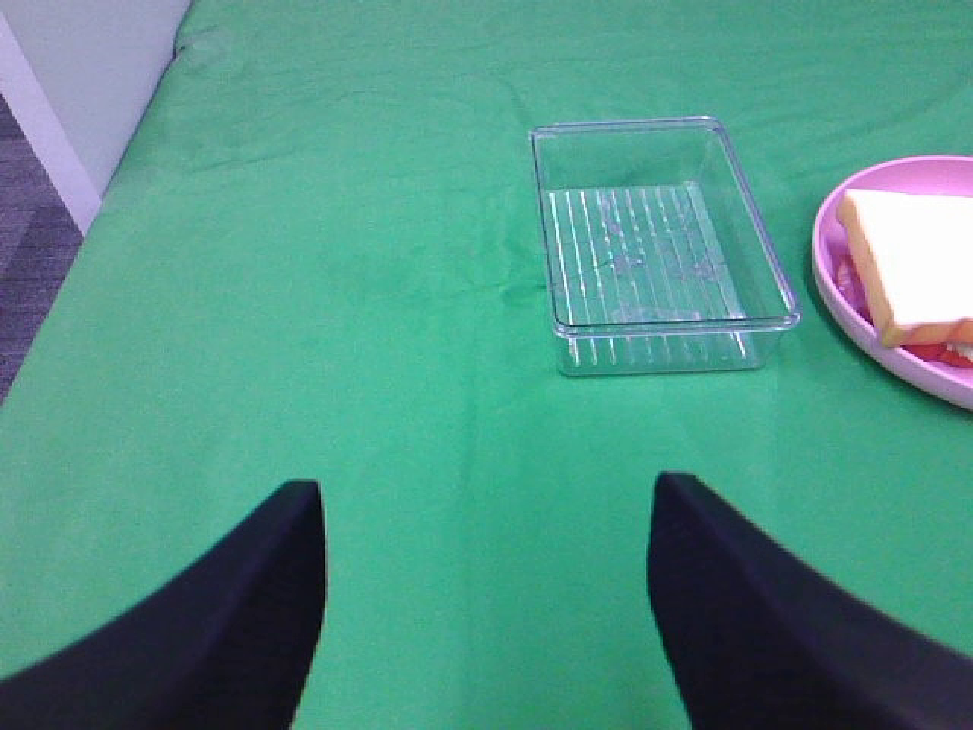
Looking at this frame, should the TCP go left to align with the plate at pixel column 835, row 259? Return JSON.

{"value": false}

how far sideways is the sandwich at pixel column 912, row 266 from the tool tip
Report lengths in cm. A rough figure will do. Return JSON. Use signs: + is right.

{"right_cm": 25}

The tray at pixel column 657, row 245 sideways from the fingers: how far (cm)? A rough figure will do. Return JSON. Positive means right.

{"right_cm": 12}

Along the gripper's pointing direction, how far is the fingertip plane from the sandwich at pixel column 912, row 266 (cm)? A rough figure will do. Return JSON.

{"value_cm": 31}

